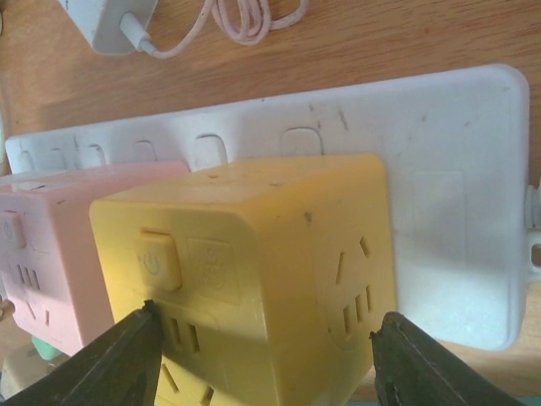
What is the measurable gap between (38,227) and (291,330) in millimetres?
91

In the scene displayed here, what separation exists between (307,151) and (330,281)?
5.0cm

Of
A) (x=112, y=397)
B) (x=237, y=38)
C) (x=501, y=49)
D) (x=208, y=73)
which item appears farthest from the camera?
(x=208, y=73)

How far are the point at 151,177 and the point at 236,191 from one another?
0.076 meters

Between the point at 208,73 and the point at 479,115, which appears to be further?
the point at 208,73

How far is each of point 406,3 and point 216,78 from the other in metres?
0.088

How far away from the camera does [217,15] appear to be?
15.2 cm

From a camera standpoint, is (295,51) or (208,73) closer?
(295,51)

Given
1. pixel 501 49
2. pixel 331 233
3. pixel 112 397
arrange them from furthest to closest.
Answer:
pixel 501 49
pixel 331 233
pixel 112 397

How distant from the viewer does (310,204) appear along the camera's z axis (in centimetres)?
8.3

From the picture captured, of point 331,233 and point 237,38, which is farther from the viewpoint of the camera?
point 237,38

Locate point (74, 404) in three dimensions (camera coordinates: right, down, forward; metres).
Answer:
(-0.028, 0.029, 0.055)

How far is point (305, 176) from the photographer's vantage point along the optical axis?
0.299 feet

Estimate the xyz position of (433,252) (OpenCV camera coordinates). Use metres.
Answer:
(0.046, 0.014, 0.110)

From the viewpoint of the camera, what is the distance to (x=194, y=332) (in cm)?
8.6

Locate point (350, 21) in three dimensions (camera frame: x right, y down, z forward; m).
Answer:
(0.028, -0.064, 0.136)

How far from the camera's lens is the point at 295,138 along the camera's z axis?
0.127 m

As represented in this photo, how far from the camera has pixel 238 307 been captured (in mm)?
75

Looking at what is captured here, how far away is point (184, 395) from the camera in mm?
95

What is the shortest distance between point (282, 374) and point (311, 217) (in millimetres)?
31

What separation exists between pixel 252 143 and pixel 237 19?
0.179ft

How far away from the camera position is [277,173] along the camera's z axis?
0.324ft

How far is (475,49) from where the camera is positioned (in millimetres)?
117
